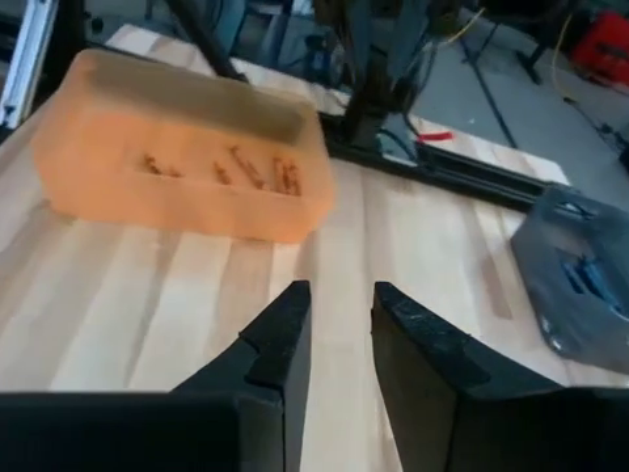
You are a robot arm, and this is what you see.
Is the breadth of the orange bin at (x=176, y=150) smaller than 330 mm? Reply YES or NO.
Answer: YES
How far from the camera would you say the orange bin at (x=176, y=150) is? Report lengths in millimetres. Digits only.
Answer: 468
